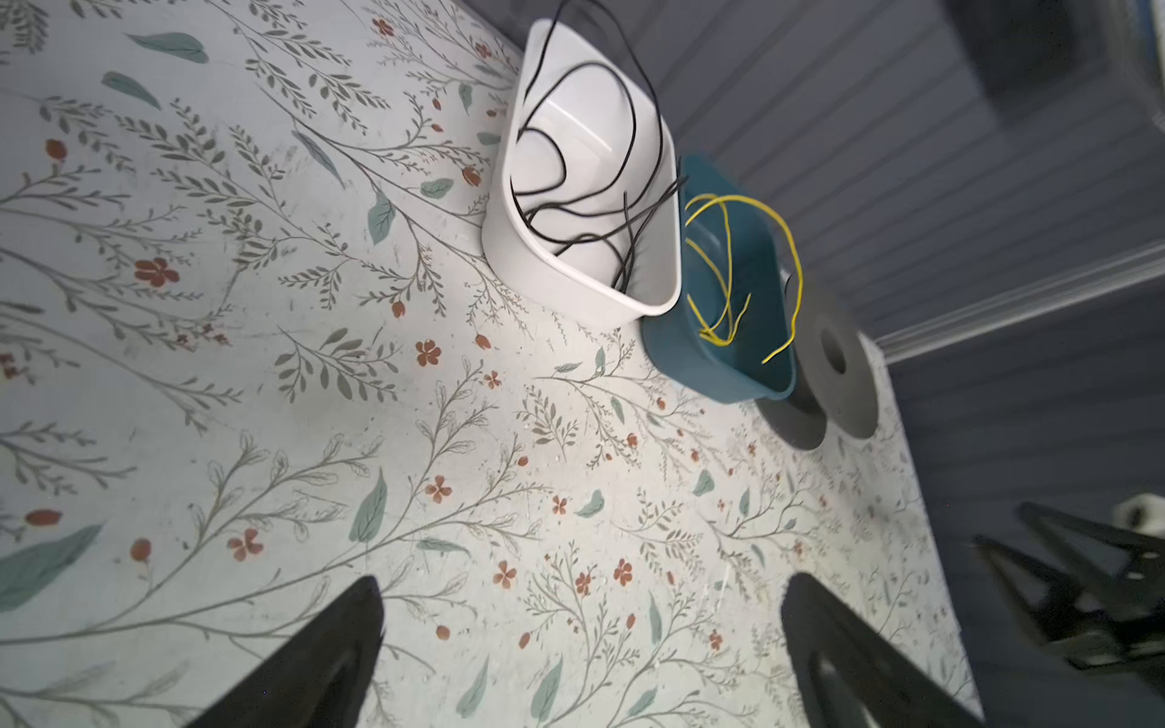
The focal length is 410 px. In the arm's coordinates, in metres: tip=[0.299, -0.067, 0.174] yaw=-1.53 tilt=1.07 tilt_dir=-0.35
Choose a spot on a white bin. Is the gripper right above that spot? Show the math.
White bin: at (584, 114)
Where the gripper would land: (402, 597)
Error right in the picture ≈ 0.092 m
Error up in the picture ≈ 0.398 m
Picture right, in the arm's axes = (cos(yaw), sin(yaw)) = (cos(-1.53), sin(-1.53)) = (0.041, -0.999)
Picture up, in the arm's axes = (-sin(yaw), cos(yaw)) = (0.999, 0.041)
Move = error right · picture right + error up · picture up = 0.092 · (0.041, -0.999) + 0.398 · (0.999, 0.041) = (0.401, -0.076) m
Goal = tip + move = (0.299, -0.067) + (0.401, -0.076) = (0.700, -0.143) m
Distance to move = √(0.401² + (-0.076)²) = 0.408 m
Lined up (within 0.02 m)? 0.408 ≥ 0.02, so no
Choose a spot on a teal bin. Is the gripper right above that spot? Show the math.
Teal bin: at (726, 372)
Where the gripper would land: (402, 597)
Error right in the picture ≈ 0.217 m
Error up in the picture ≈ 0.153 m
Picture right, in the arm's axes = (cos(yaw), sin(yaw)) = (cos(-1.53), sin(-1.53)) = (0.041, -0.999)
Picture up, in the arm's axes = (-sin(yaw), cos(yaw)) = (0.999, 0.041)
Move = error right · picture right + error up · picture up = 0.217 · (0.041, -0.999) + 0.153 · (0.999, 0.041) = (0.162, -0.211) m
Goal = tip + move = (0.299, -0.067) + (0.162, -0.211) = (0.461, -0.278) m
Distance to move = √(0.162² + (-0.211)²) = 0.266 m
Lined up (within 0.02 m)? 0.266 ≥ 0.02, so no
